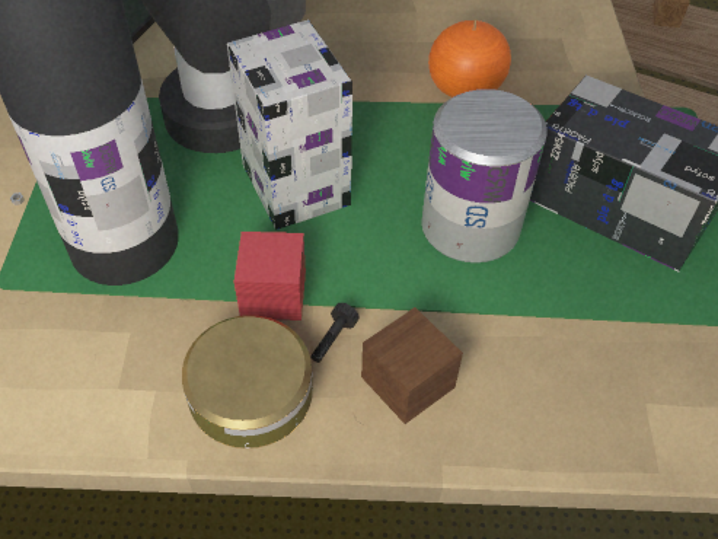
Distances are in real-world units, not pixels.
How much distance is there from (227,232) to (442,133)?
0.190 metres

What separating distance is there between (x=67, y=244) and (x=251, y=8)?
0.223 metres

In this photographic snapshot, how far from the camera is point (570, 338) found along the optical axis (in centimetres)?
57.5

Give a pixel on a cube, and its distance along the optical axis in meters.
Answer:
[409, 364], 0.507 meters

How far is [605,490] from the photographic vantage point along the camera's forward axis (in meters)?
0.510

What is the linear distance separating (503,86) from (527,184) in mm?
211

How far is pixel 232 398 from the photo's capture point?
0.500 m

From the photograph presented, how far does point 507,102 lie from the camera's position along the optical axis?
0.556 metres

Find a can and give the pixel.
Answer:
(481,174)

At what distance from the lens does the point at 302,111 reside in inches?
21.39

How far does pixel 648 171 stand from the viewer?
0.565 metres

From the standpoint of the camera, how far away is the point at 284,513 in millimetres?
1319

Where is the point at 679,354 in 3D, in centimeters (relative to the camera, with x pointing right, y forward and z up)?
(21.3, 57.0, -5.7)

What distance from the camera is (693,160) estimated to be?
1.874 feet

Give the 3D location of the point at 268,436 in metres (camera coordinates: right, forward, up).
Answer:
(-0.058, 0.505, -0.106)

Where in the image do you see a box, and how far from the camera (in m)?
[637,169], 0.568 m
